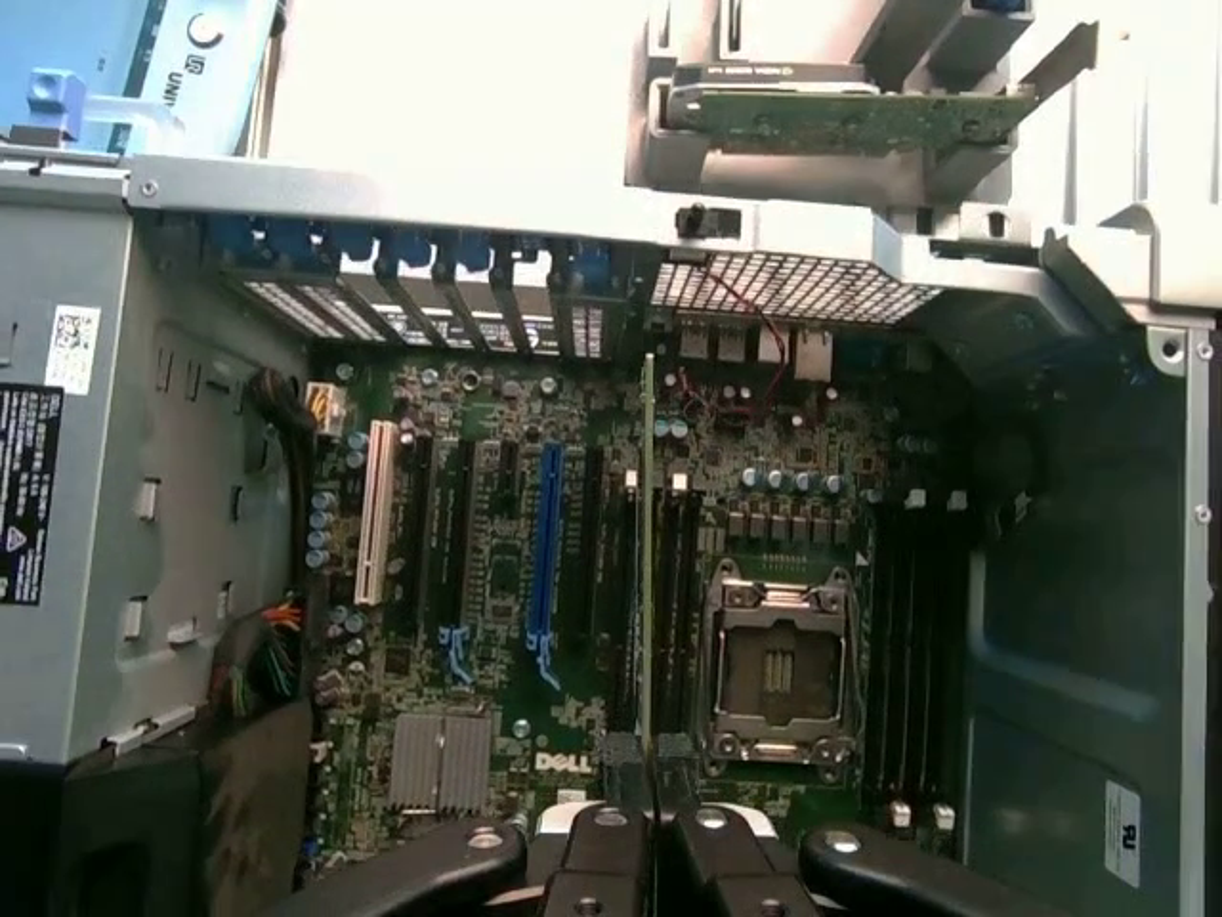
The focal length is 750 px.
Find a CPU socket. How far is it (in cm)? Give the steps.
Pixel: (783, 705)
Edges: (775, 761), (786, 586)
Span in pixels = √((786 - 775)² + (761 - 586)²) = 175 px
Physical span ≈ 8.3 cm
Depth = focal length · physical span / span in pixels = 750 · 8.3 / 175 = 35.6 cm
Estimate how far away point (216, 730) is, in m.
0.266
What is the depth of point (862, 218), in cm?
22.7
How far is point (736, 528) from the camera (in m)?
0.365
